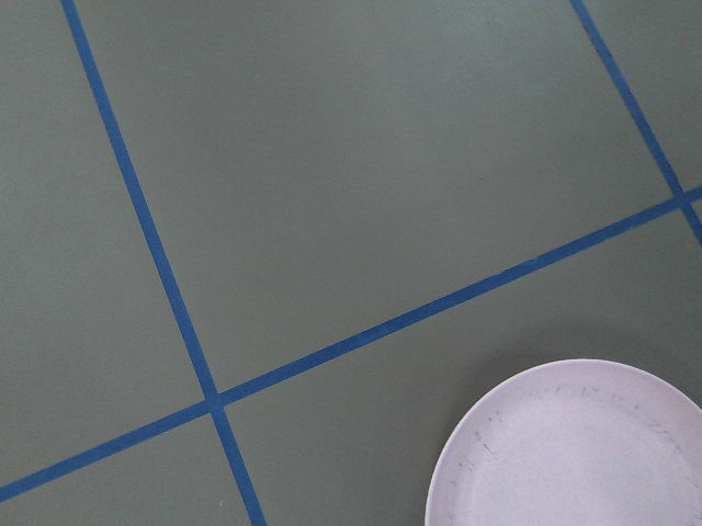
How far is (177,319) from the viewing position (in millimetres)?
387

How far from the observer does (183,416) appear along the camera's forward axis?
0.374m

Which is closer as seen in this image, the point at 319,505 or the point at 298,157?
the point at 319,505

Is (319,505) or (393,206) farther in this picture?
(393,206)

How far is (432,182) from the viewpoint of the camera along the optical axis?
1.345ft

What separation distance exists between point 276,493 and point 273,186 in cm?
23.1

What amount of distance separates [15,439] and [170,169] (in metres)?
0.231

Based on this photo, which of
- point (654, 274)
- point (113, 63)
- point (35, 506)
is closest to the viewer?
point (35, 506)

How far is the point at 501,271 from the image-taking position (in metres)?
0.397

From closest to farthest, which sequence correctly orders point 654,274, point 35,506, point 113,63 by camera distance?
point 35,506 → point 654,274 → point 113,63

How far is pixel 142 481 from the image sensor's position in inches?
14.41

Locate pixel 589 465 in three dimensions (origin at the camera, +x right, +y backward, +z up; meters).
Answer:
(0.172, -0.367, -0.144)

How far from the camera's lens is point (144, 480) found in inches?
14.42

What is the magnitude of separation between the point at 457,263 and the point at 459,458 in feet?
0.470

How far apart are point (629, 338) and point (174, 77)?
418mm

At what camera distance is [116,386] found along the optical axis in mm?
378

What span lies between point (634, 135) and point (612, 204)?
2.54 inches

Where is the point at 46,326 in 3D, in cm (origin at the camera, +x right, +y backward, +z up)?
(-23.1, -38.5, -4.5)

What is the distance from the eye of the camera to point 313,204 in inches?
15.95

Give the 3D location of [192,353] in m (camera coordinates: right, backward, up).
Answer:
(-0.119, -0.383, -0.066)

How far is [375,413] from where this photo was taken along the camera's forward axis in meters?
0.377

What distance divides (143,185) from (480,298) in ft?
0.920

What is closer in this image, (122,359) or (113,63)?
(122,359)
